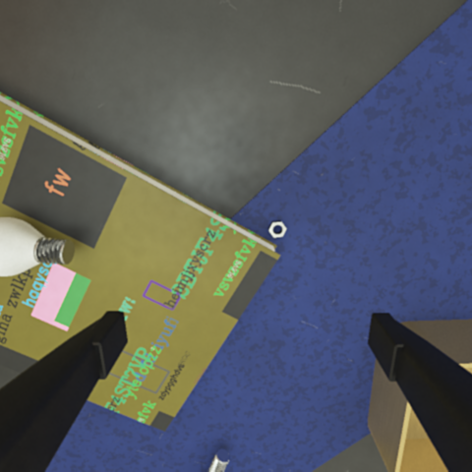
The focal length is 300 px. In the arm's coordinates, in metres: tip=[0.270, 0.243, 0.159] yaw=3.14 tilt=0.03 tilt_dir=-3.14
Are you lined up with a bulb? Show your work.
Bulb: at (14, 247)
Spot straight below the gripper: (243, 250)
Offset right in the picture ≈ -0.115 m
Offset up in the picture ≈ 0.012 m
Picture right, in the arm's axes = (cos(yaw), sin(yaw)) = (cos(3.14), sin(3.14)) = (-1.000, 0.002)
Picture up, in the arm's axes = (-sin(yaw), cos(yaw)) = (-0.002, -1.000)
Move = offset right × picture right + offset up × picture up = -0.115 × (-1.000, 0.002) + 0.012 × (-0.002, -1.000) = (0.115, -0.012) m
Goal = tip + move = (0.270, 0.243) + (0.115, -0.012) = (0.385, 0.231) m
Distance to move = √(0.115² + (-0.012)²) = 0.116 m
Lined up (within 0.02 m)? 0.116 ≥ 0.02, so no
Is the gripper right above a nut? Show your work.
Nut: at (276, 233)
Spot straight below the gripper: (243, 250)
Offset right in the picture ≈ 0.021 m
Offset up in the picture ≈ 0.005 m
Picture right, in the arm's axes = (cos(yaw), sin(yaw)) = (cos(3.14), sin(3.14)) = (-1.000, 0.002)
Picture up, in the arm's axes = (-sin(yaw), cos(yaw)) = (-0.002, -1.000)
Move = offset right × picture right + offset up × picture up = 0.021 × (-1.000, 0.002) + 0.005 × (-0.002, -1.000) = (-0.021, -0.005) m
Goal = tip + move = (0.270, 0.243) + (-0.021, -0.005) = (0.249, 0.238) m
Distance to move = √((-0.021)² + (-0.005)²) = 0.022 m
Lined up (within 0.02 m)? 0.022 ≥ 0.02, so no
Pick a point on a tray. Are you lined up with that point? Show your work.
Tray: at (468, 351)
Spot straight below the gripper: (243, 250)
Offset right in the picture ≈ 0.138 m
Offset up in the picture ≈ -0.062 m
Picture right, in the arm's axes = (cos(yaw), sin(yaw)) = (cos(3.14), sin(3.14)) = (-1.000, 0.002)
Picture up, in the arm's axes = (-sin(yaw), cos(yaw)) = (-0.002, -1.000)
Move = offset right × picture right + offset up × picture up = 0.138 × (-1.000, 0.002) + (-0.062) × (-0.002, -1.000) = (-0.138, 0.062) m
Goal = tip + move = (0.270, 0.243) + (-0.138, 0.062) = (0.132, 0.305) m
Distance to move = √((-0.138)² + 0.062²) = 0.151 m
Lined up (within 0.02 m)? 0.151 ≥ 0.02, so no
